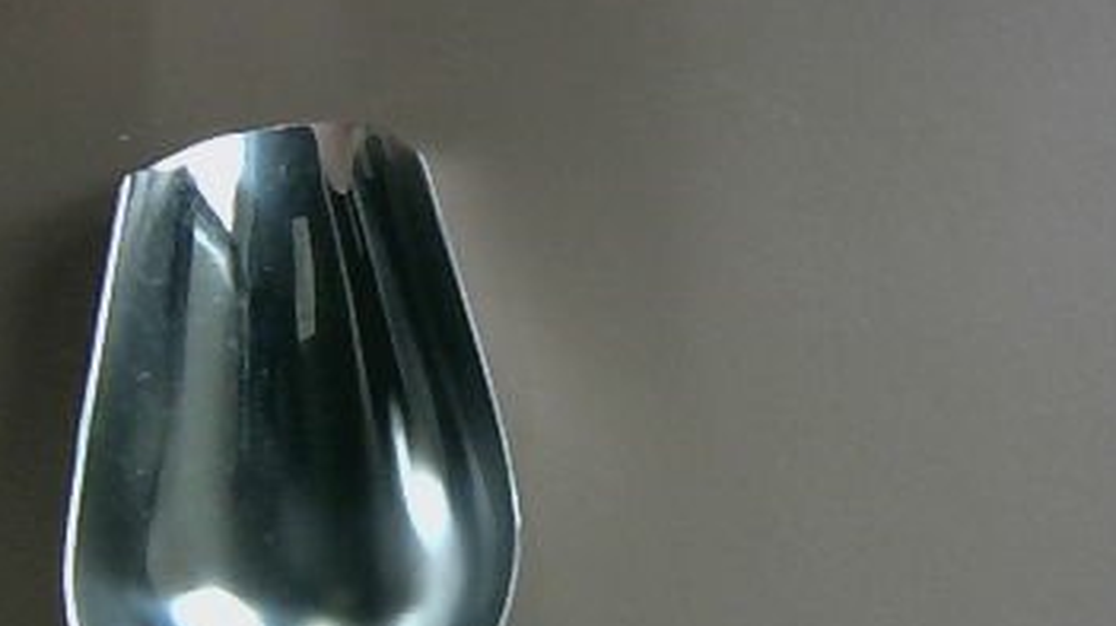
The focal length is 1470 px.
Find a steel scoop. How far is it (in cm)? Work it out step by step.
Location: (297, 500)
Edges: (64, 541), (514, 580)
Size in pixels = sqrt((514 - 64)**2 + (580 - 541)**2) = 452 px
Physical size ~ 9.7 cm
Depth = focal length * physical size / size in pixels = 1470 * 9.7 / 452 = 31.5 cm
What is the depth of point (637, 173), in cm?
35.6
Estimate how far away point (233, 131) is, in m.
0.353
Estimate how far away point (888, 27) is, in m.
0.359
